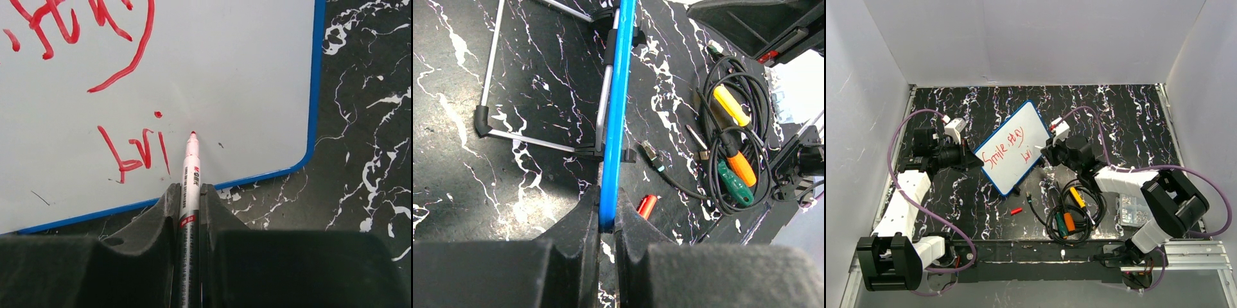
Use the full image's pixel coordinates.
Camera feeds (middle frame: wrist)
Please estimate how far the surface at (471,15) lies from the surface at (780,38). I need it in cm. Digits only.
28.3
How far back from the lens is the surface at (727,171)? I need it in cm. Digits only.
41.4
Say how far the surface at (727,171) is from the surface at (770,184). I need it in cm. Digits only.
12.4
Between the surface at (680,222) and the surface at (770,184), which is at greater depth?
surface at (770,184)
Measure how far the surface at (680,222) and the surface at (708,120) are from each other. I need it in cm. Digits only.
15.5
Estimate the camera's range to the surface at (696,177). I need it in cm. Digits only.
40.9
Relative to the camera, is the surface at (780,38) farther off than the surface at (708,120)?
Nope
